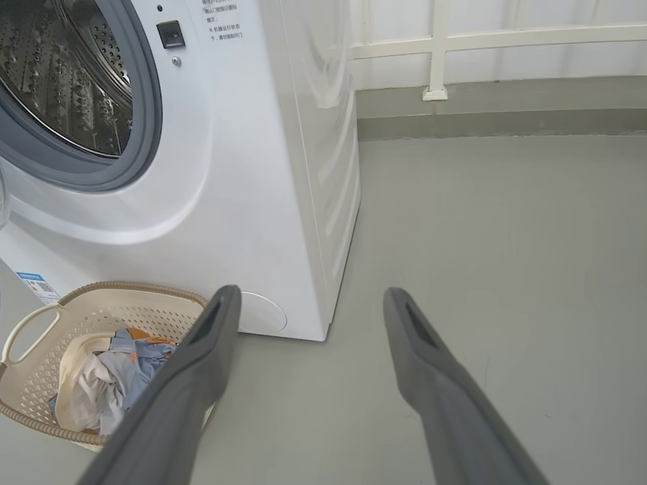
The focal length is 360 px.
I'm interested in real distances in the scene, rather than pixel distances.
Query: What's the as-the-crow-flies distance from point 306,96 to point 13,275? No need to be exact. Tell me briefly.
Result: 874 mm or so.
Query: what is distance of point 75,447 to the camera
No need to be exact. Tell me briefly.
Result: Its depth is about 493 mm.
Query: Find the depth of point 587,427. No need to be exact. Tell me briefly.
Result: Its depth is about 446 mm.
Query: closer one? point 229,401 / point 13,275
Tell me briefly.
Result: Point 229,401 is the nearer one.
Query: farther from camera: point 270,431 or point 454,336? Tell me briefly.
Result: That would be point 454,336.
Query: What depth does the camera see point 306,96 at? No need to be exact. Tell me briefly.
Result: Around 388 mm.
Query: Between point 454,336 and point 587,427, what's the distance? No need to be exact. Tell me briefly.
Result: About 183 mm, straight-line.
